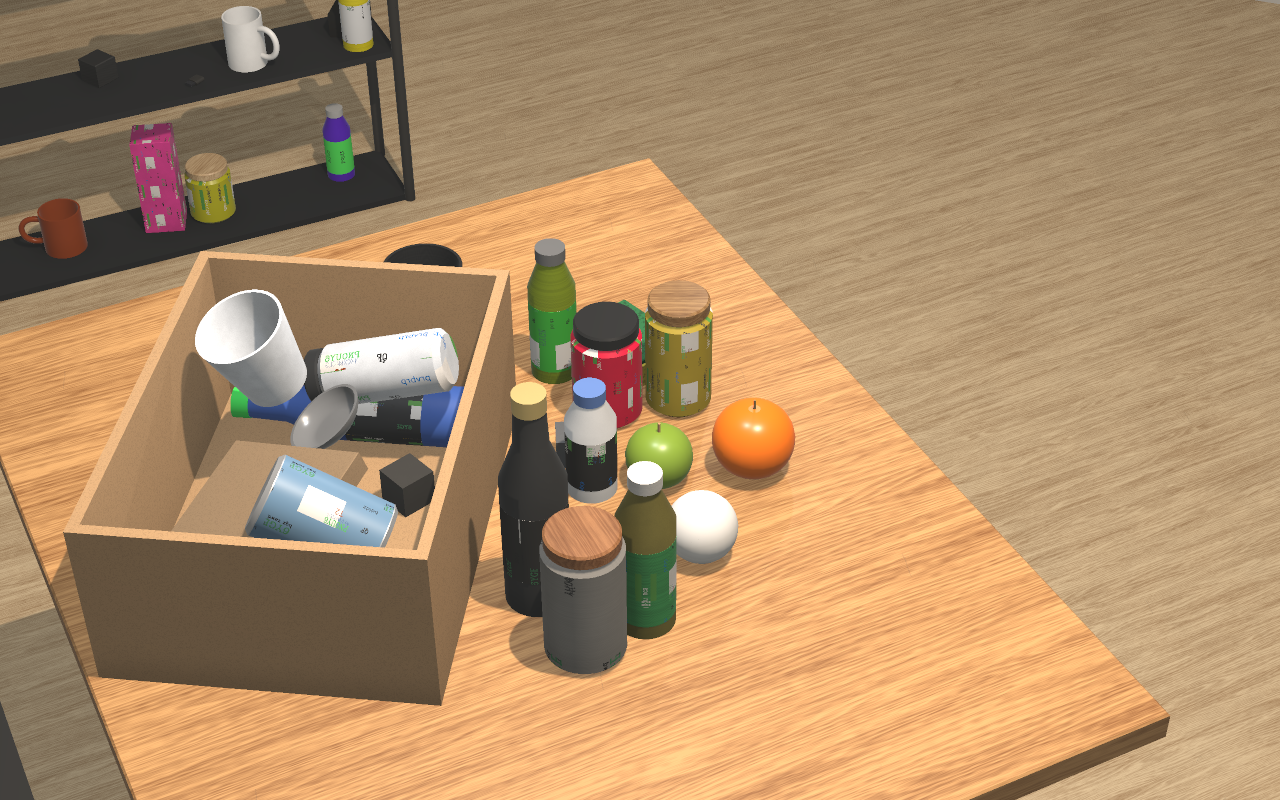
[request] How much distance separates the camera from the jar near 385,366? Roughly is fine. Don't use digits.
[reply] one hundred ninety-two centimetres
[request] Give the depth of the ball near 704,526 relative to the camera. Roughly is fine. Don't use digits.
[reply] one hundred eighty-five centimetres
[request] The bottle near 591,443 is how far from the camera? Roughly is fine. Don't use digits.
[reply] one hundred ninety-one centimetres
